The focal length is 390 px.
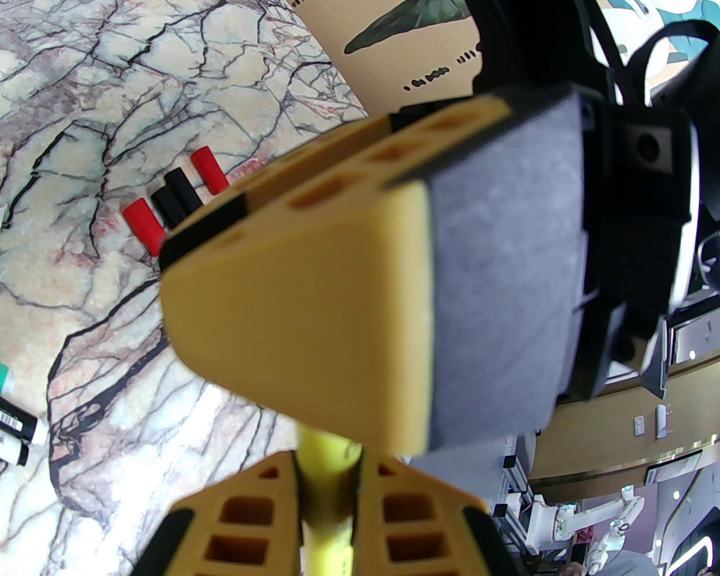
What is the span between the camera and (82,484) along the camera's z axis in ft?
0.480

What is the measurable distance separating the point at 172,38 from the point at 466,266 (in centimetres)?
36.7

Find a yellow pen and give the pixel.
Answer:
(327,530)

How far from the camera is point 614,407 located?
262.0cm

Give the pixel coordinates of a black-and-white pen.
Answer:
[8, 426]

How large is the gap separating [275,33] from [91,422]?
469 mm

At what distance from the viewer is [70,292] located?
0.564 ft

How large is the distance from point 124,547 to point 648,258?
0.268 meters

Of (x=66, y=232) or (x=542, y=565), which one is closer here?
(x=66, y=232)

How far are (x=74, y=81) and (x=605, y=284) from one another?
31.4 cm

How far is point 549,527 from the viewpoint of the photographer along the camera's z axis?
73.0 centimetres

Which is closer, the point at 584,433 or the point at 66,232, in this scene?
the point at 66,232

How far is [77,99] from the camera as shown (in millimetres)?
185

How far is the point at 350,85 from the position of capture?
1.867 feet

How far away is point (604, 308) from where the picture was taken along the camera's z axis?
66 mm

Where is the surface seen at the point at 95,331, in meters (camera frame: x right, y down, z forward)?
(-0.151, 0.026, 0.181)

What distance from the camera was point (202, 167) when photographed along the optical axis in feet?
0.860

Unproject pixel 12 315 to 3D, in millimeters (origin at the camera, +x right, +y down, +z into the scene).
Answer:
(-183, 17, 138)
